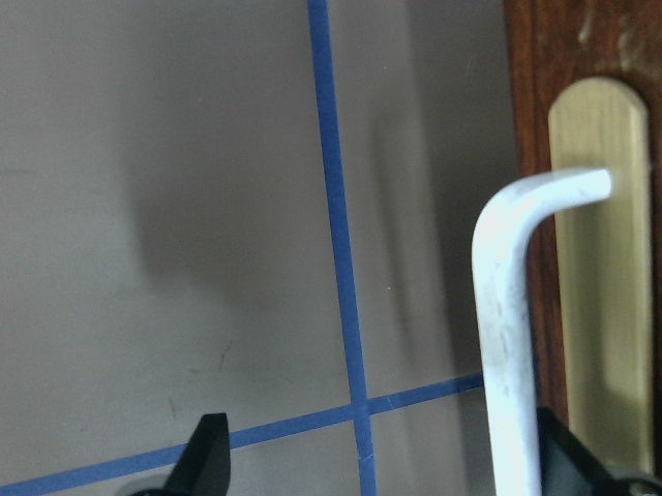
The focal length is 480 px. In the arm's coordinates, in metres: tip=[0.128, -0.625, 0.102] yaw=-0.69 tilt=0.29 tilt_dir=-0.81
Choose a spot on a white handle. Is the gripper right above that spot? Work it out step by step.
White handle: pixel (513, 212)
Where the gripper would land: (302, 328)
Gap right in the picture ≈ 0.023 m
Gap up in the picture ≈ 0.071 m
Picture right, in the arm's axes = (cos(yaw), sin(yaw)) = (cos(-0.69), sin(-0.69)) = (0.771, -0.637)
Picture up, in the arm's axes = (-sin(yaw), cos(yaw)) = (0.637, 0.771)
Move = gap right × picture right + gap up × picture up = 0.023 × (0.771, -0.637) + 0.071 × (0.637, 0.771) = (0.063, 0.040) m
Target = tip + move = (0.128, -0.625) + (0.063, 0.040) = (0.191, -0.585) m
Distance to move = √(0.063² + 0.040²) = 0.075 m
Lined up (within 0.02 m)? 0.075 ≥ 0.02, so no
